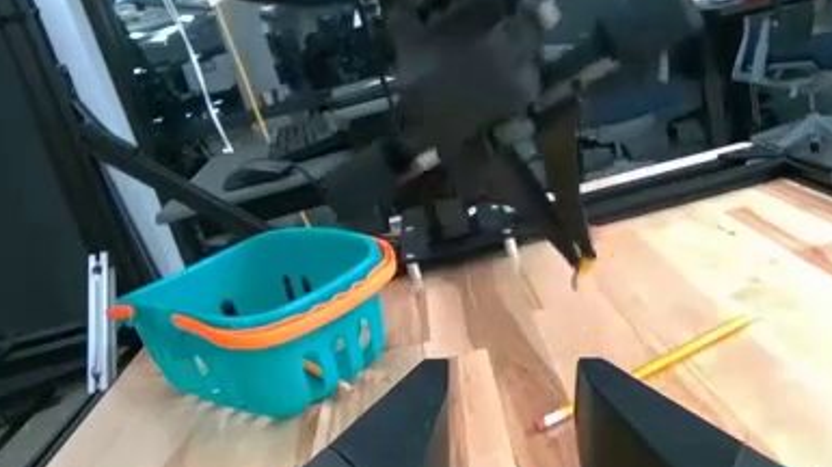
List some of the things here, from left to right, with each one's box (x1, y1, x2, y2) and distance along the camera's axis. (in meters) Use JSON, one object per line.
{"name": "teal plastic basket", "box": [110, 229, 395, 417], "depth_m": 0.464}
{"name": "black desk", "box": [156, 141, 350, 225], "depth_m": 1.181}

